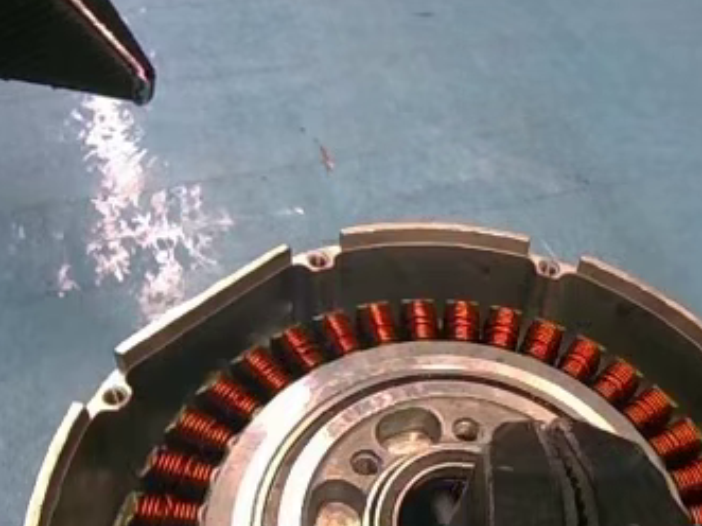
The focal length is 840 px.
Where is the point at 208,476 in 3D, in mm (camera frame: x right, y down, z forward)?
(-18, 27, 107)

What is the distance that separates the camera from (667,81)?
0.228 m

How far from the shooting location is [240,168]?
0.193m

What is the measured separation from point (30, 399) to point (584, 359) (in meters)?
0.091

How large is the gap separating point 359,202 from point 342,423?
0.277 feet

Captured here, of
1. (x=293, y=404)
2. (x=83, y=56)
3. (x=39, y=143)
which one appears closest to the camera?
(x=293, y=404)

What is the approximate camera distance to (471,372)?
118 millimetres

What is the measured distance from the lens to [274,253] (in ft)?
0.401

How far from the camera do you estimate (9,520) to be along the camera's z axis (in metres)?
0.128

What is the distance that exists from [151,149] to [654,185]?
0.116 meters

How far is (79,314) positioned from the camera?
0.523ft

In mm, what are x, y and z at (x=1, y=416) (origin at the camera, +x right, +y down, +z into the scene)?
(-56, 25, 142)

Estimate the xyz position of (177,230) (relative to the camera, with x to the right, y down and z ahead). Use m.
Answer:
(-0.035, -0.006, 0.178)

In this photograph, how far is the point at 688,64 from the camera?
0.771 ft

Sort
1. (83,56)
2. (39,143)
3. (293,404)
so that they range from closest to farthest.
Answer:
(293,404), (83,56), (39,143)

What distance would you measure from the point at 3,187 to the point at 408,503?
120mm

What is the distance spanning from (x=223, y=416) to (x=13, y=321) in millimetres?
63

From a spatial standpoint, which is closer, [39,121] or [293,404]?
[293,404]

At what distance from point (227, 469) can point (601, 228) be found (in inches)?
4.40

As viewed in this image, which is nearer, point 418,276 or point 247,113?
point 418,276

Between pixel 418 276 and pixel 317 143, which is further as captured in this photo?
pixel 317 143

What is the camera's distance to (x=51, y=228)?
0.577ft

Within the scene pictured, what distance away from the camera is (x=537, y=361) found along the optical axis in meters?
0.119
